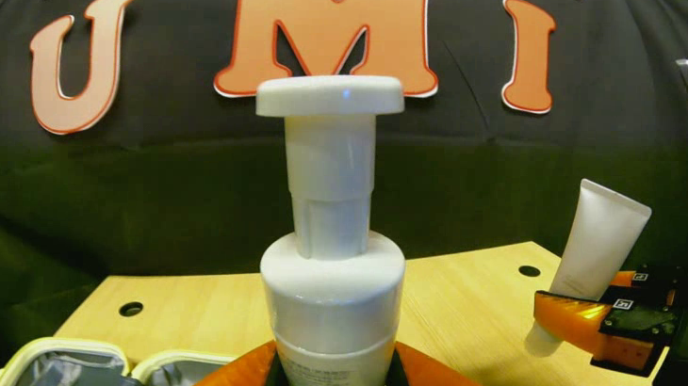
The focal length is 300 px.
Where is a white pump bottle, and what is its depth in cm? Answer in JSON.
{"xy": [332, 289], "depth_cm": 8.2}
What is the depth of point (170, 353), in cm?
31.0
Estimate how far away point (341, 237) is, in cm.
8.6
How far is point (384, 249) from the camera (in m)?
0.10
